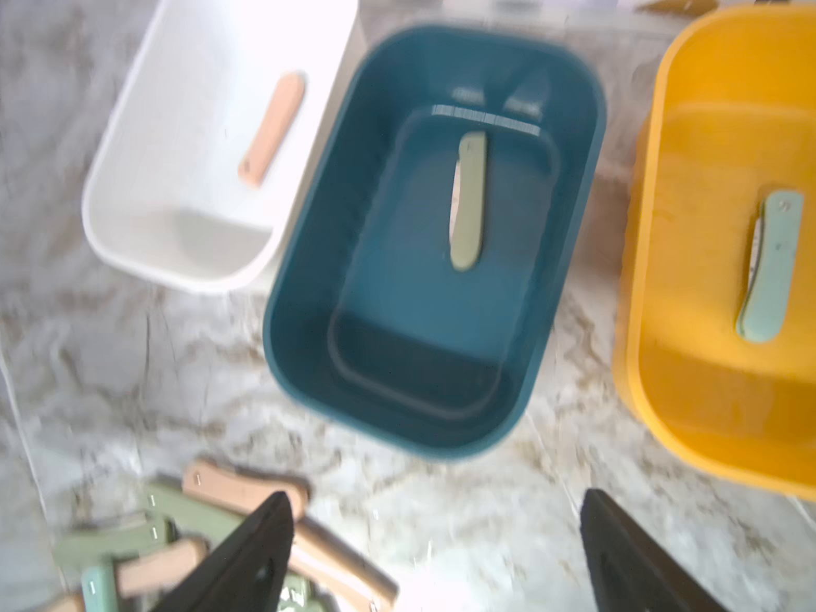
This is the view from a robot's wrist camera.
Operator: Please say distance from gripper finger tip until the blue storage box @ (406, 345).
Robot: About 6.7 in
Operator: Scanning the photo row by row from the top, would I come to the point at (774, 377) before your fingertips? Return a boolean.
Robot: True
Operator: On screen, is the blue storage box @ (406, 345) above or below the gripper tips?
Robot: Above
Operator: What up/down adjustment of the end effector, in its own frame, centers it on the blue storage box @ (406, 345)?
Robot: 2.0 in down
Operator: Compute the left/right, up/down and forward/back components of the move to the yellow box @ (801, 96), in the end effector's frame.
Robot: 9.5 in right / 4.0 in up / 8.3 in forward
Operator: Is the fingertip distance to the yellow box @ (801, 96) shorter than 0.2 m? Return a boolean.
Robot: False
